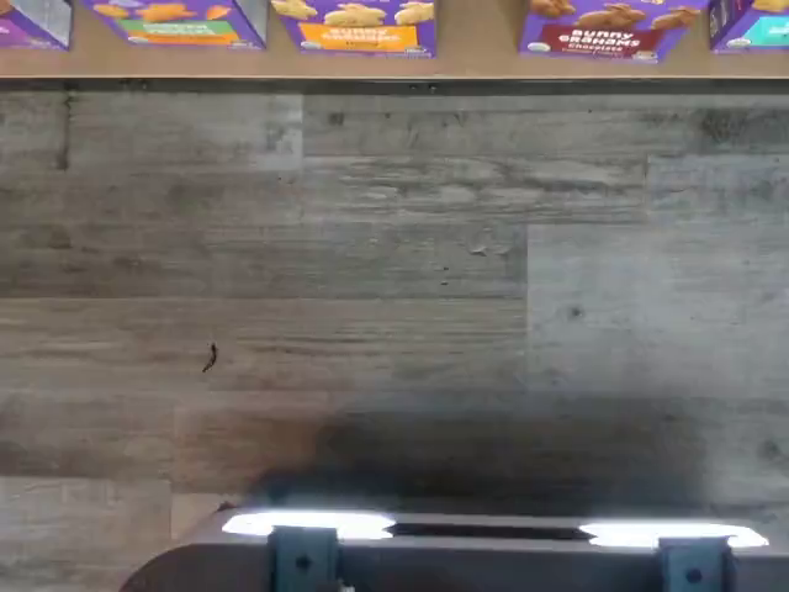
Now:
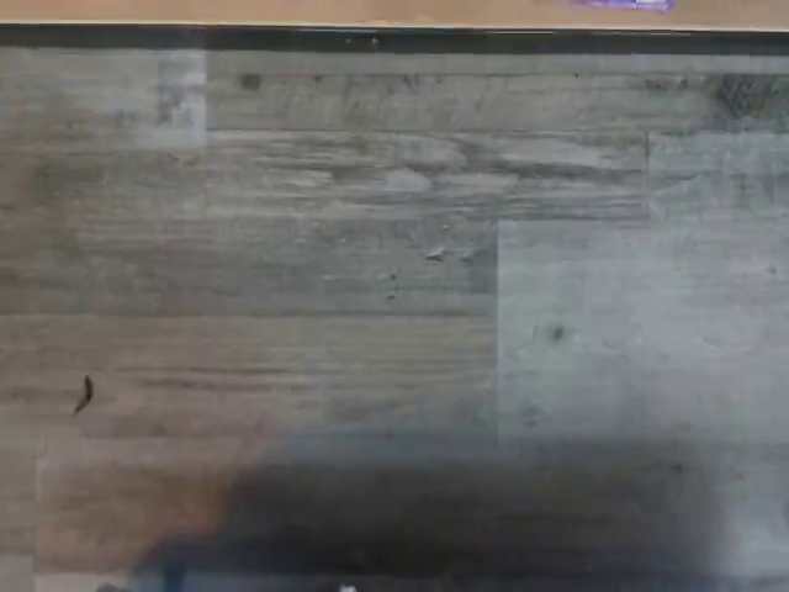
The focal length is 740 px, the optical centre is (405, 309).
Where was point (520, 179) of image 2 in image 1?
[545, 192]
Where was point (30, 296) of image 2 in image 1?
[169, 283]
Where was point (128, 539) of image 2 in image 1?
[243, 468]
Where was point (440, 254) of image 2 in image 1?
[483, 251]
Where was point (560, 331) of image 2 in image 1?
[577, 310]
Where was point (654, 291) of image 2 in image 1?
[651, 279]
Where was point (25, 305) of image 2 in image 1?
[165, 289]
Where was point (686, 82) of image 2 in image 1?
[676, 115]
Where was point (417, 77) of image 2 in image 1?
[464, 113]
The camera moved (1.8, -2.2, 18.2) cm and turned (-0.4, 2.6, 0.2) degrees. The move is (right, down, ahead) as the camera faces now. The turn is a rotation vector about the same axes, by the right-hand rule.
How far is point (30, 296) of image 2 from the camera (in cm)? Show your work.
Same point in image 1: (169, 283)
Lens distortion: small
Corrected for the turn = (169, 283) rotated by (0.4, -2.6, -0.2) degrees = (131, 278)
Disparity in x = 131 - 30 = 101 px
Pixels from centre = 131 - 405 = -274 px
Depth = (focal length × move right - pixels from centre × move ahead) / disparity = (740 × 1.8 - (-274) × 18.2) / 101 = (1332 - (-4986.8)) / 101 = 6318.8 / 101 = 62.6 cm
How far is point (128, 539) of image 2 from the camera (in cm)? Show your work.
Same point in image 1: (243, 468)
Lens distortion: small
Corrected for the turn = (243, 468) rotated by (0.4, -2.6, -0.2) degrees = (208, 465)
Disparity in x = 208 - 128 = 80 px
Pixels from centre = 208 - 405 = -197 px
Depth = (focal length × move right - pixels from centre × move ahead) / disparity = (740 × 1.8 - (-197) × 18.2) / 80 = (1332 - (-3585.4)) / 80 = 4917.4 / 80 = 61.5 cm
